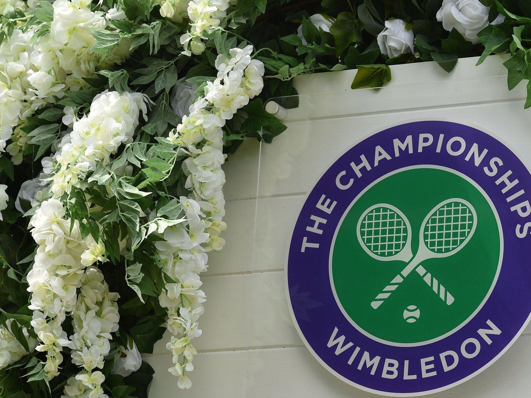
> How long is the flower garland at (203, 199) (m)?
0.71
> I'm about to grab the circular sign at (419, 258). How wide is it (m)?
0.58
> I need the actual distance from the flower garland at (203, 199) to the circular sign at (419, 258), not the on-screen one. Measure in m.
0.47
